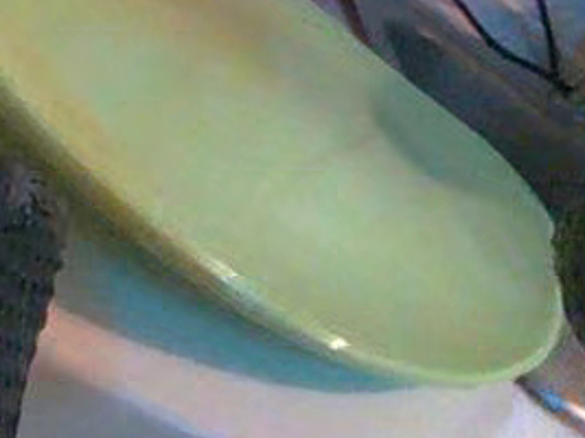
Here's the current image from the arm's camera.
The scene depth at pixel [171, 386] is 16.7 centimetres.
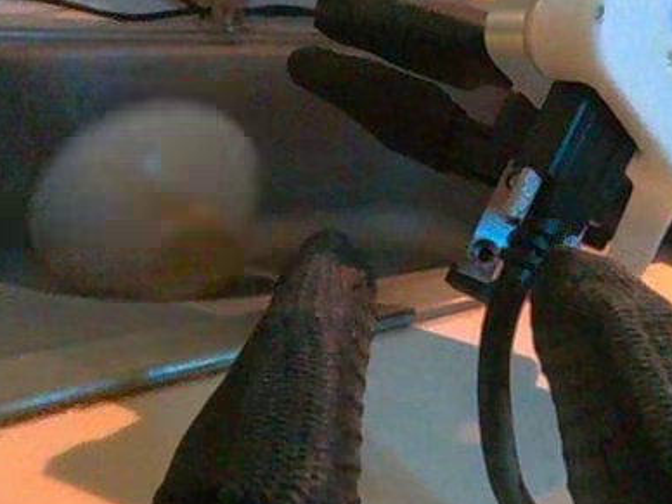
The scene depth at pixel [104, 6] is 56.8 centimetres.
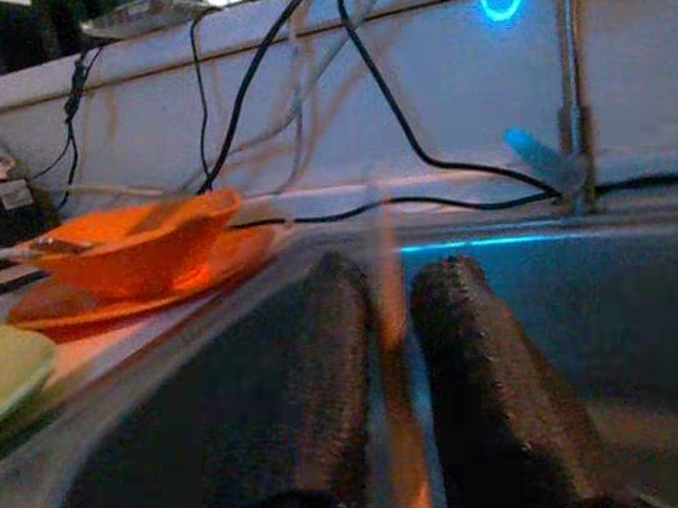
The scene depth at pixel [62, 100] is 63.9 centimetres.
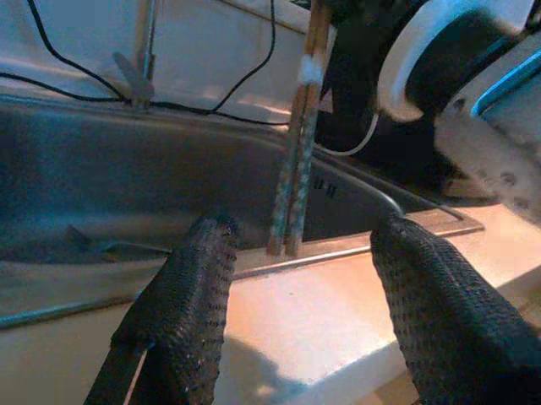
The scene depth at pixel [524, 191] is 11.9 centimetres.
